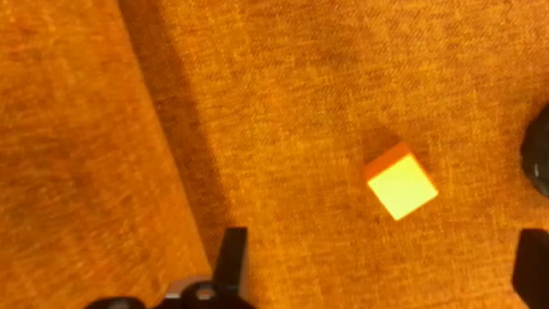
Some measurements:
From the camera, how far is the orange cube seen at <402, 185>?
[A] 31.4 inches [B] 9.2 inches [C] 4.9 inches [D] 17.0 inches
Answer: B
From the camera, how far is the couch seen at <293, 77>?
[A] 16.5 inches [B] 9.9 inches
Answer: B
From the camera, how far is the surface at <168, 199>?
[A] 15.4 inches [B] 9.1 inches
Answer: B
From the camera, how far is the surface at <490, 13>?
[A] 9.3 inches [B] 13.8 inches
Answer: A
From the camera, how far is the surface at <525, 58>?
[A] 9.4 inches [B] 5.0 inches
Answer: A
